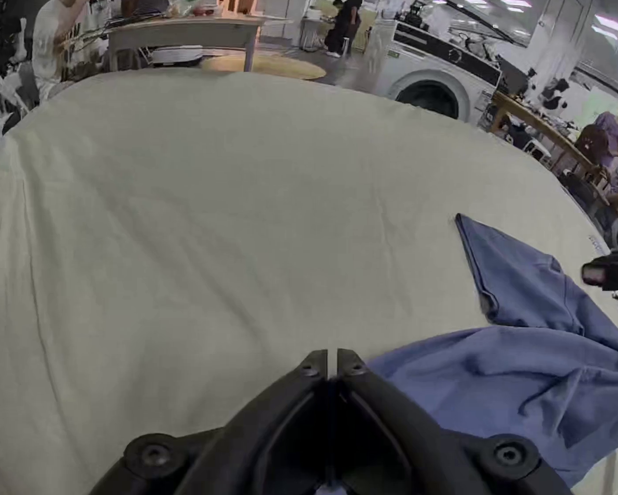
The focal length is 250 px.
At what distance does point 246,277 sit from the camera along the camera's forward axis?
0.201 meters

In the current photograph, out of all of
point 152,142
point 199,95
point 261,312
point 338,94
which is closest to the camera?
point 261,312

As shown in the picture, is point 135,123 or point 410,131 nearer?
point 135,123

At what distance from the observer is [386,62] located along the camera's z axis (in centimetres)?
83.8

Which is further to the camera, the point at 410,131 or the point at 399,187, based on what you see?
the point at 410,131

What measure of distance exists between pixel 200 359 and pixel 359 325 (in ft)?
0.400

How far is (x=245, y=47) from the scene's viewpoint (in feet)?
2.541

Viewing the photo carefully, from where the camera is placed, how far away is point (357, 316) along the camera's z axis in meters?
0.196

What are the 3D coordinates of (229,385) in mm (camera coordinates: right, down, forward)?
(-54, 91, 147)

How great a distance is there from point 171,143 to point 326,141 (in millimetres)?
238

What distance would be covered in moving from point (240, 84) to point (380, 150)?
411 mm

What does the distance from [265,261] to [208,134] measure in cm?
24.5

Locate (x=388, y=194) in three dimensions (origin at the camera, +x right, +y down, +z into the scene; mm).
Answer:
(104, -69, 312)

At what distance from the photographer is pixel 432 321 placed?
0.202 m

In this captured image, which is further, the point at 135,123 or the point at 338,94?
the point at 338,94

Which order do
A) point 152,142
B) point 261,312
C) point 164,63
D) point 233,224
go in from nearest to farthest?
1. point 261,312
2. point 233,224
3. point 152,142
4. point 164,63

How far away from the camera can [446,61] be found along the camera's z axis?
77.7 cm

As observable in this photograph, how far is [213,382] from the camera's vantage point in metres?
0.145

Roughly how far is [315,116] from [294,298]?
38.7 centimetres

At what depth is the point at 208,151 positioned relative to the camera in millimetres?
305

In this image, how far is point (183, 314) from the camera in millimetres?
170

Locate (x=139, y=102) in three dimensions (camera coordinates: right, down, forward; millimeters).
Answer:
(-368, -303, 397)

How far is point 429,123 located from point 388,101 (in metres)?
0.165
